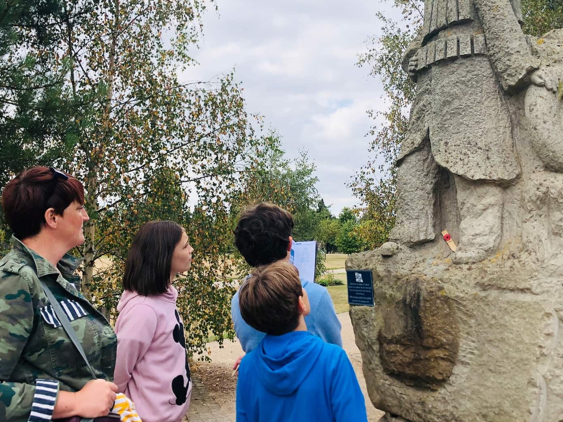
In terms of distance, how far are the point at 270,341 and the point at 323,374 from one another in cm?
23

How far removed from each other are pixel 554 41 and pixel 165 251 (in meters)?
3.27

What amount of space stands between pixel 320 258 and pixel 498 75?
18.7m

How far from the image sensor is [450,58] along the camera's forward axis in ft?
14.4

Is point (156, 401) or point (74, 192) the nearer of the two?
point (74, 192)

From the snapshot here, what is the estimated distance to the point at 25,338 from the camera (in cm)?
171

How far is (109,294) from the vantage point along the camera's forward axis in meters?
7.65

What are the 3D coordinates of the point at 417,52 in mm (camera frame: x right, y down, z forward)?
(1108, -1290, 4766)

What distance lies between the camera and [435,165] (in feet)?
14.9

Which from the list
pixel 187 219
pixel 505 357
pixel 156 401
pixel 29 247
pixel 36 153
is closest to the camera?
pixel 29 247

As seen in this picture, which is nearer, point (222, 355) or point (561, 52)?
point (561, 52)

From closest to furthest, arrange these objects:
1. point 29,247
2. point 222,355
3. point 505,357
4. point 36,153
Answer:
point 29,247 → point 505,357 → point 36,153 → point 222,355

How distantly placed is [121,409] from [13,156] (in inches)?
181

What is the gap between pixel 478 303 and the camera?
3.65 m

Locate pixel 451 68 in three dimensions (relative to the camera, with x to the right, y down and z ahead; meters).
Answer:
(1.28, -1.08, 4.41)

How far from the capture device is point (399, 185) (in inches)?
185

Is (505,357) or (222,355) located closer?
(505,357)

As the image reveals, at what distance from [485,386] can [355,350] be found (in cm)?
884

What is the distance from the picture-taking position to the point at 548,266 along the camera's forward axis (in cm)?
358

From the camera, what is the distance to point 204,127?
8.08 metres

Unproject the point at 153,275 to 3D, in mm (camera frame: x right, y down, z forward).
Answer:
(-573, 287, 2710)

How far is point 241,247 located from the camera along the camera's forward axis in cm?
272

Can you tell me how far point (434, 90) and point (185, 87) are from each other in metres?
4.46
